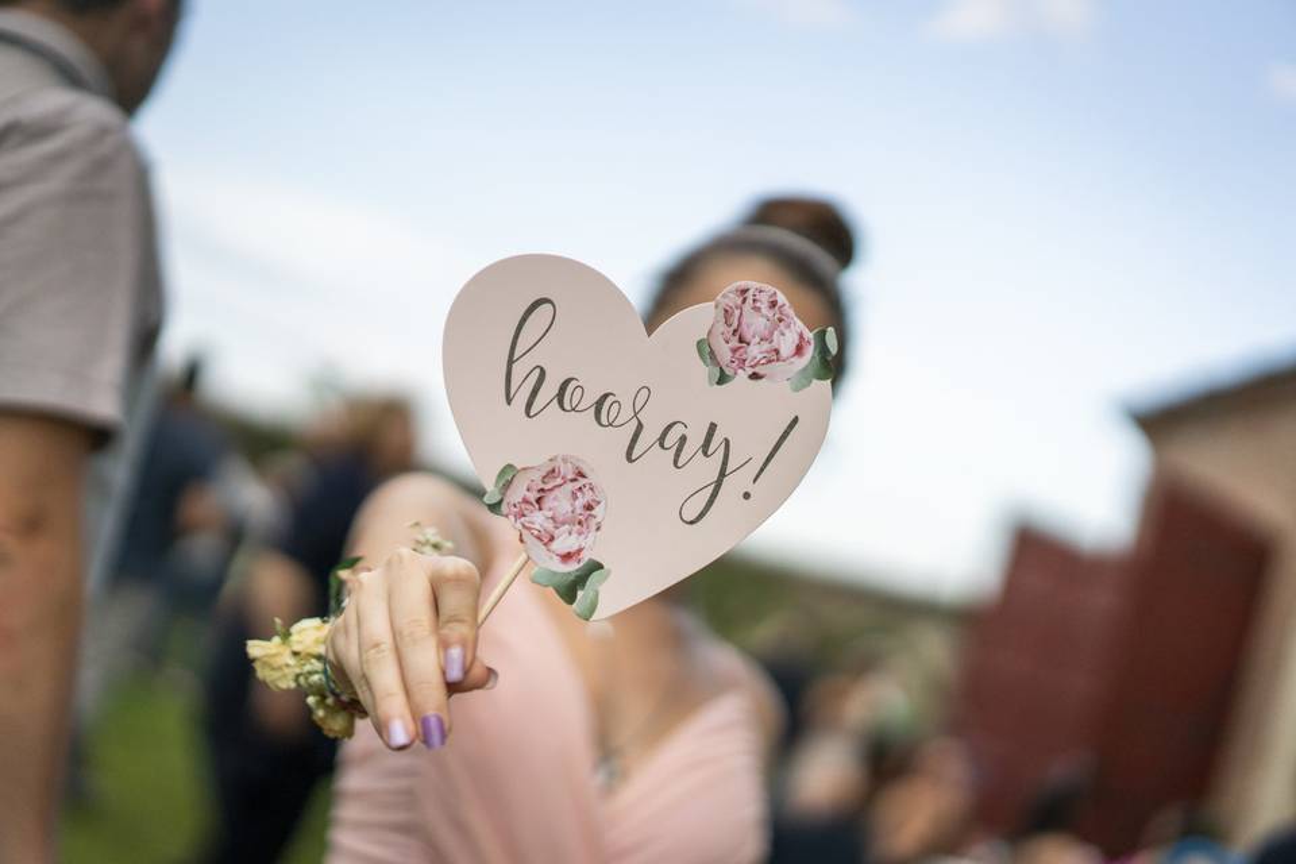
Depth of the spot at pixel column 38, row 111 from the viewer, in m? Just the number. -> 0.989
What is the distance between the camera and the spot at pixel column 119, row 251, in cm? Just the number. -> 101.1
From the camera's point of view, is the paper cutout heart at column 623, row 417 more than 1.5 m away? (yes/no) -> no
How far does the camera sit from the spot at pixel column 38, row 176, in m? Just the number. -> 0.976
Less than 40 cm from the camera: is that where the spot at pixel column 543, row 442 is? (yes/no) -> no
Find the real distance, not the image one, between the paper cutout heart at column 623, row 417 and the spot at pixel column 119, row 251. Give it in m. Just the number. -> 0.296
